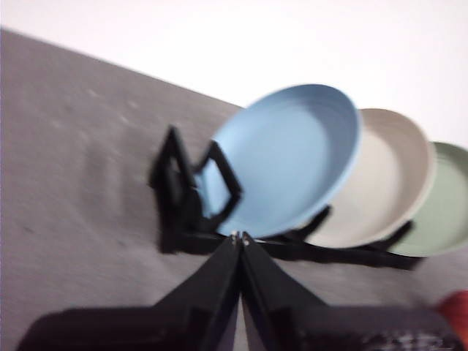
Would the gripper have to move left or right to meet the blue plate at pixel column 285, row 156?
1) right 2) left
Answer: 1)
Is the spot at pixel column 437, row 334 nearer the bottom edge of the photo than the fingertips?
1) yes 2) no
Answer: 1)
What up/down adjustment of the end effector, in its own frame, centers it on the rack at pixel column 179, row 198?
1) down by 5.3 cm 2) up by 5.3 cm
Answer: 1)
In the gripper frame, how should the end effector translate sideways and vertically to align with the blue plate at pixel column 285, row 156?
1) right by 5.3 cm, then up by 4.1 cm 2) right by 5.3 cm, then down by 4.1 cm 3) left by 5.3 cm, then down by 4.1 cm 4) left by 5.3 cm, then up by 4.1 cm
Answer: 2)
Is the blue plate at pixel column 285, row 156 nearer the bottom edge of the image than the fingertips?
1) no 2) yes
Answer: 1)
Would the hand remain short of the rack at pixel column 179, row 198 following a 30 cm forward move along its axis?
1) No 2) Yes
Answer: 1)
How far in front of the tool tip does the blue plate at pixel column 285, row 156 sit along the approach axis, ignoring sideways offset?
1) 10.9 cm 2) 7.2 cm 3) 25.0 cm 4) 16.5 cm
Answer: 3)
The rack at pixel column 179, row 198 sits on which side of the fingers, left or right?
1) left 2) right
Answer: 1)
